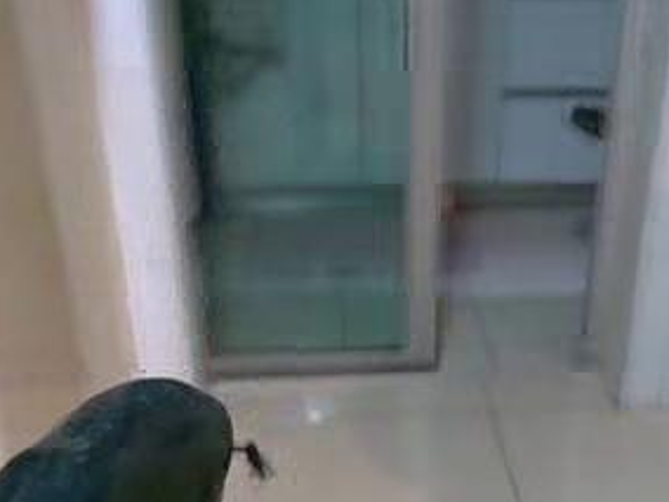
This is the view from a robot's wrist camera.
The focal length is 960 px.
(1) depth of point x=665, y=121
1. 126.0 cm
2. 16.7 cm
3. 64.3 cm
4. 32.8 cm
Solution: 1. 126.0 cm
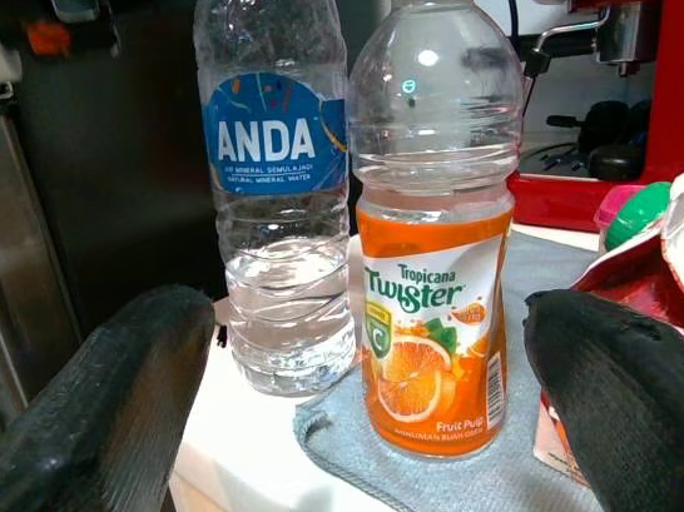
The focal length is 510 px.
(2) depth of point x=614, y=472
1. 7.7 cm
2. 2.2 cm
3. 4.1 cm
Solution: 1. 7.7 cm
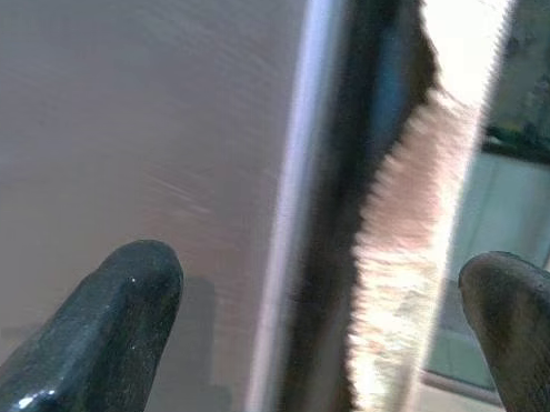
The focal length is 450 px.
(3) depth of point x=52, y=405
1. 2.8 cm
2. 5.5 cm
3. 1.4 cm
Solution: 2. 5.5 cm
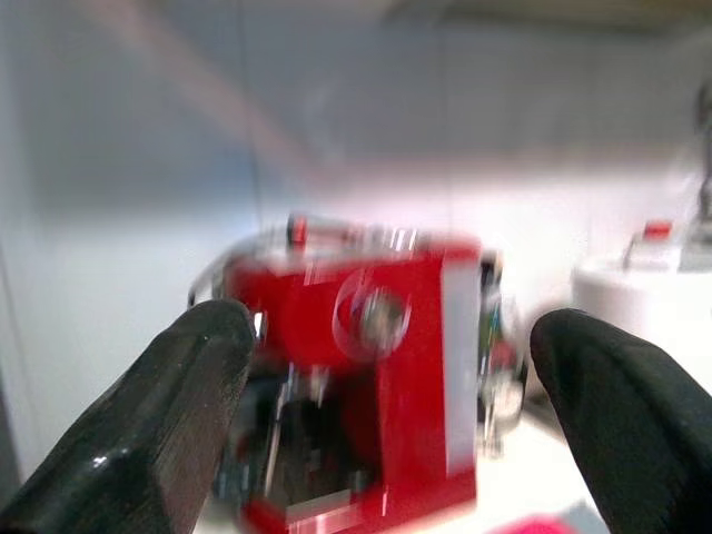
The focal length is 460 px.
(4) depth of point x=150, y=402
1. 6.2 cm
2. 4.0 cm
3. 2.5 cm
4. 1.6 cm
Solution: 1. 6.2 cm
